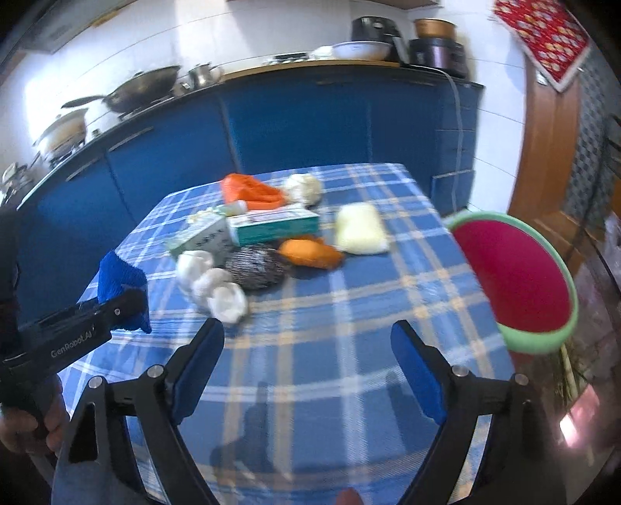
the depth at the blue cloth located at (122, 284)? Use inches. 6 in
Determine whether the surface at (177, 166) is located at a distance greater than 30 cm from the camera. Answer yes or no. Yes
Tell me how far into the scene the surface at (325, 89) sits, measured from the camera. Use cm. 61 cm
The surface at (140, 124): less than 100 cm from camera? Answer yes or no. Yes
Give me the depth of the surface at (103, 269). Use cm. 15 cm
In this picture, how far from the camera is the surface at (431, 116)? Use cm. 78 cm
